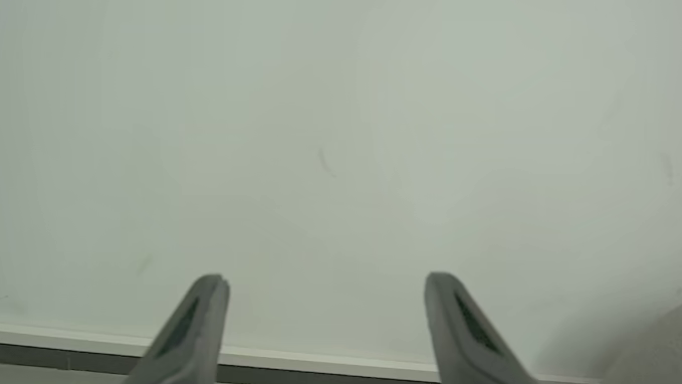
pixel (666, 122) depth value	61 cm
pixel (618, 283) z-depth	71 cm
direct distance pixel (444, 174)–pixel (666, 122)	27 cm
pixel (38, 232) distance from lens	58 cm
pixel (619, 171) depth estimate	63 cm
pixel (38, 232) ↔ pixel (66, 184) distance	8 cm
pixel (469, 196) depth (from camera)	62 cm
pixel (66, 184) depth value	56 cm
